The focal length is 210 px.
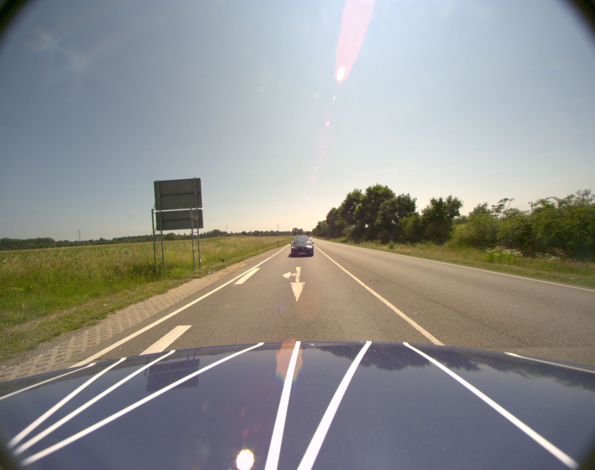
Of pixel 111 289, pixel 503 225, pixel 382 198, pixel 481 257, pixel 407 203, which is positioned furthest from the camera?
pixel 382 198

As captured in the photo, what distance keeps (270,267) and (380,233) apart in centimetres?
2494

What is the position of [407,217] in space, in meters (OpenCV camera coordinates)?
(14.11, -2.55, 27.02)

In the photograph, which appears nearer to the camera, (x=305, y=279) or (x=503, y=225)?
(x=305, y=279)

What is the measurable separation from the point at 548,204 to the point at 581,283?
26.7 feet

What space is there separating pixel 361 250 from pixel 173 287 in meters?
17.3

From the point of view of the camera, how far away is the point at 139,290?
684 centimetres

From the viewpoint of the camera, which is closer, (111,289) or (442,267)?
(111,289)

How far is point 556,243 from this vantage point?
10323mm

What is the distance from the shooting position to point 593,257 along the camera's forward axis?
29.2 ft

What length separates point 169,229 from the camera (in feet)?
32.5

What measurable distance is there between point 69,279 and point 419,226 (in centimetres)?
2508

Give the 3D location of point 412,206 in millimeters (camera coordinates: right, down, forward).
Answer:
(15006, -4096, 27539)

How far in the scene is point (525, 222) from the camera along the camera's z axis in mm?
11516

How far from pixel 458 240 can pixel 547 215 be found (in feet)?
18.5

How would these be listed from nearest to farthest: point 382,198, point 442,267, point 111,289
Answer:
point 111,289, point 442,267, point 382,198

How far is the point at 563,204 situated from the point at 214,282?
1625cm

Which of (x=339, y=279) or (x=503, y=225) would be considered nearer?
(x=339, y=279)

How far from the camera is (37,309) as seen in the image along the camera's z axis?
484 cm

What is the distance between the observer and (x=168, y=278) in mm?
8283

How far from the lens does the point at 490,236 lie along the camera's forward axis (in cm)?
1373

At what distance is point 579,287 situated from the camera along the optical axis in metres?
5.65

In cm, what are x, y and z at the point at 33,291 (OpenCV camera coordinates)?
(-738, 150, 581)
